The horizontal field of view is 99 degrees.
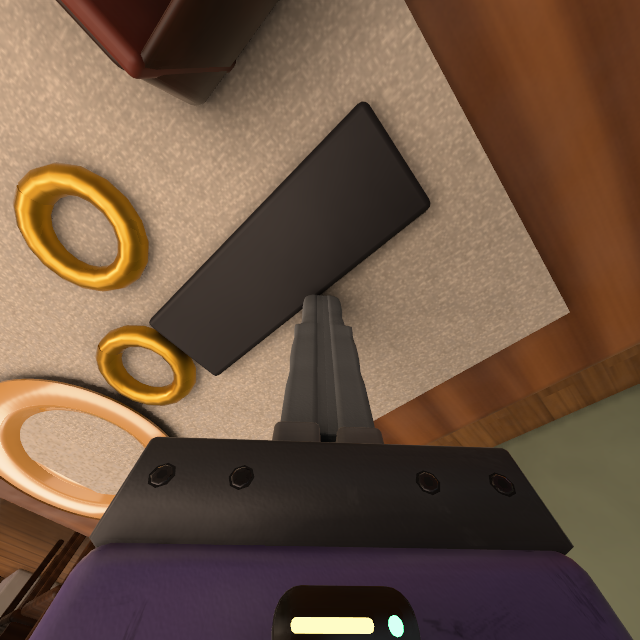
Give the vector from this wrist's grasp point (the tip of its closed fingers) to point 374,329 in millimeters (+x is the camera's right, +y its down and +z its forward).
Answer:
(36, 14, 15)

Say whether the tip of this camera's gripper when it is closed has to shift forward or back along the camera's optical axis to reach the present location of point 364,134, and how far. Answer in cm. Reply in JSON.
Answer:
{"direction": "back", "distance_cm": 4.2}

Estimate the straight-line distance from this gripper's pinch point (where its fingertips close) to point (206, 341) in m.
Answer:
0.082

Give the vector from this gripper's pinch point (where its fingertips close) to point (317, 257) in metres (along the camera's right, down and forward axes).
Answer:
(-0.002, -0.028, -0.014)

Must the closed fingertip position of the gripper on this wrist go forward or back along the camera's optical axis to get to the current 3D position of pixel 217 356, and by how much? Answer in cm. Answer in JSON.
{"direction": "forward", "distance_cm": 2.0}

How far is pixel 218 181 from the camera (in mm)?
145

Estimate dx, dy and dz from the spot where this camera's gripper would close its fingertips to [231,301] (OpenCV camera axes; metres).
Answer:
(-0.056, -0.004, 0.000)

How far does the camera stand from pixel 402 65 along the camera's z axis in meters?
0.120

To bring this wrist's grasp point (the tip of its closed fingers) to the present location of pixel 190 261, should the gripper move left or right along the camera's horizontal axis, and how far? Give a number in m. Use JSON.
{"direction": "left", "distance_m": 0.080}

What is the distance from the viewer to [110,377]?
0.199 m

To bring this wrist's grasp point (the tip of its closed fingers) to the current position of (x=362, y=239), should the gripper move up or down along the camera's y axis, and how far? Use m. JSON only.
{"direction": "up", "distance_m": 0.036}

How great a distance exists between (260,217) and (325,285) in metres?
0.052

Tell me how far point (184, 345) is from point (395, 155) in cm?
17.0

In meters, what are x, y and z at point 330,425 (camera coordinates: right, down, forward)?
(0.003, 0.030, 0.078)

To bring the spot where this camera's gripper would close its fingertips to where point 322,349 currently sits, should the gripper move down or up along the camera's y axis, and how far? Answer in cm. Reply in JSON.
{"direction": "down", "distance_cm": 2.0}

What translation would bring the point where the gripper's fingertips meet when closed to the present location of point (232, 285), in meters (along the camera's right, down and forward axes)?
(-0.054, -0.013, -0.005)

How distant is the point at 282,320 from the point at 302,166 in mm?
87

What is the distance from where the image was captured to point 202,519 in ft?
0.151

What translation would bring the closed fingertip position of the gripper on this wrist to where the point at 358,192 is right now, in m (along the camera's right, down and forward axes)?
(0.019, -0.057, -0.031)

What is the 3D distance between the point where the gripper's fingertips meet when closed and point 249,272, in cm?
4.8
